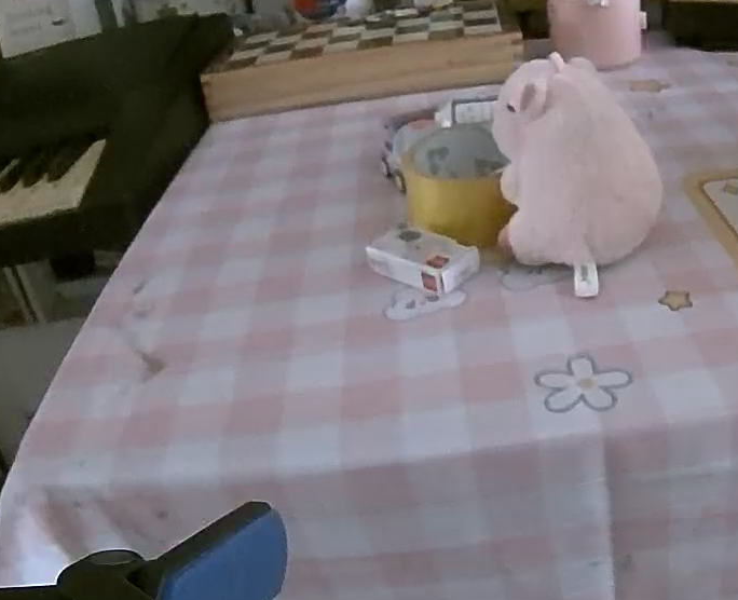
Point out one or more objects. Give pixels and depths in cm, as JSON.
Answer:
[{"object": "pink plush pig", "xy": [579, 172], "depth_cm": 37.6}, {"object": "small white box", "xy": [424, 260], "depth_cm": 41.2}, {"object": "yellow tape roll", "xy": [454, 199], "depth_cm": 42.8}, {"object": "wooden chessboard box", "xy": [363, 59], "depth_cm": 67.3}, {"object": "pink checked tablecloth", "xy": [438, 389], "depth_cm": 34.5}]

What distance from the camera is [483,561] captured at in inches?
13.49

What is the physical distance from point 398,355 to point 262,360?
67mm

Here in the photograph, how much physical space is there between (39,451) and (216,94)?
42.1 cm

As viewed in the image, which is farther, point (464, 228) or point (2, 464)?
point (2, 464)

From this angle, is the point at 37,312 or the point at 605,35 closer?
the point at 605,35

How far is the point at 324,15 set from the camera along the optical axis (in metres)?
0.85

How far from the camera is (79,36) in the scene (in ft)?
2.92

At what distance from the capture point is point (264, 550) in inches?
5.15

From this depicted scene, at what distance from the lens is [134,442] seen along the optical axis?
0.35m

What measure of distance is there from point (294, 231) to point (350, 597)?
0.23 m

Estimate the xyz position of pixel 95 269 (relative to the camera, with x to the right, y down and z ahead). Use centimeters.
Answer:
(-38.7, -4.3, 109.0)

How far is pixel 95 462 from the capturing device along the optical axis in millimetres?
347

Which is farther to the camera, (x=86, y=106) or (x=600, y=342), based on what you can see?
(x=86, y=106)

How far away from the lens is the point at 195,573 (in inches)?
4.34

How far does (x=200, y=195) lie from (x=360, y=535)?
12.49 inches

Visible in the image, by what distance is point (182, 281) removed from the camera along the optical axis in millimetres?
470

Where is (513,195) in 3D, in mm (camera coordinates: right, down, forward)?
(73, -53, 407)
